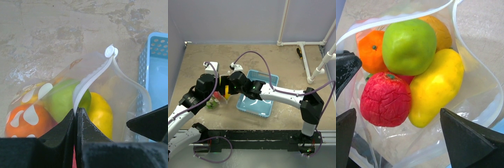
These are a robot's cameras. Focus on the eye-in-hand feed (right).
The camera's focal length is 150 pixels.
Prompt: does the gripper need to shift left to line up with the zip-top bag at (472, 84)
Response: nope

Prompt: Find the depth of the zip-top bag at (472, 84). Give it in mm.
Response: 269 mm

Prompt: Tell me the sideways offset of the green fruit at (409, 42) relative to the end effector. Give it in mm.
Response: 12 mm right

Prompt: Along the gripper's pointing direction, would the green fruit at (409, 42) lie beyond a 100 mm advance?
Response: nope

